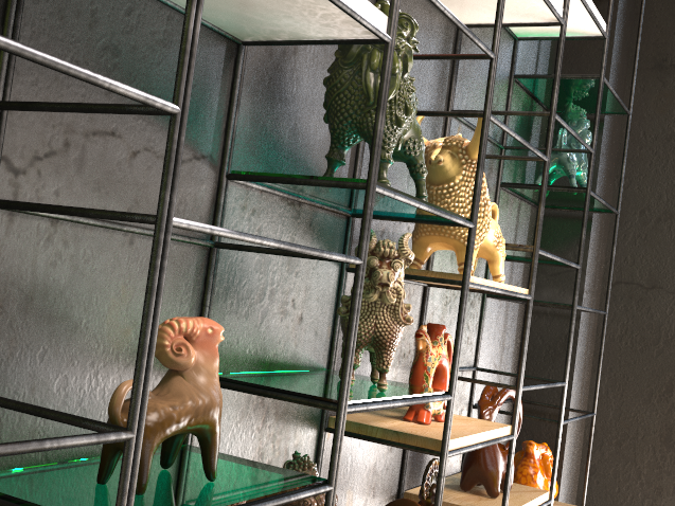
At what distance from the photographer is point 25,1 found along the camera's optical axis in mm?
1107

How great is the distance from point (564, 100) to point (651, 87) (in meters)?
0.57

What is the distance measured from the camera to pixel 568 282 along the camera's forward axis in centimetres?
328

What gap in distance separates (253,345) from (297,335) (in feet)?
0.53

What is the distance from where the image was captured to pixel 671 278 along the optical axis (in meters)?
3.43

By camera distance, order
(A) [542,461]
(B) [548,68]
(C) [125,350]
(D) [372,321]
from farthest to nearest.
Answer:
1. (B) [548,68]
2. (A) [542,461]
3. (D) [372,321]
4. (C) [125,350]

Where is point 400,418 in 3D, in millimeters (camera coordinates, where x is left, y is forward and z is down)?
(-138, 2105, 369)

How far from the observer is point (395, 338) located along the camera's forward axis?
162 centimetres

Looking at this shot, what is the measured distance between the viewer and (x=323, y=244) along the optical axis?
1882 mm

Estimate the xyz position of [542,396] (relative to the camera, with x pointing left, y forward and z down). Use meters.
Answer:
(-0.70, 3.29, 0.49)

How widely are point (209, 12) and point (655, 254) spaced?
249 centimetres

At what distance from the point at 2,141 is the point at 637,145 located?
287 centimetres

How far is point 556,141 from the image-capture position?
310cm

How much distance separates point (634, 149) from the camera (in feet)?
11.6

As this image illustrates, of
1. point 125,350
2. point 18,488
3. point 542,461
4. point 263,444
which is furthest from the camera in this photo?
point 542,461

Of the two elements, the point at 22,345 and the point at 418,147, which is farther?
the point at 418,147

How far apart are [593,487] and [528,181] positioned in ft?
3.81

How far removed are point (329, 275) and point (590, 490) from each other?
1.99 metres

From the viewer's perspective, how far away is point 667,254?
344 cm

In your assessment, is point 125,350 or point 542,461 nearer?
point 125,350

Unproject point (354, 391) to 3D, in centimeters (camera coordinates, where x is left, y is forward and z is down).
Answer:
(-3, 159, 23)

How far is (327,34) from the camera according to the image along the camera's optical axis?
1.43 metres

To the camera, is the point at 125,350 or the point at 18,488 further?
the point at 125,350
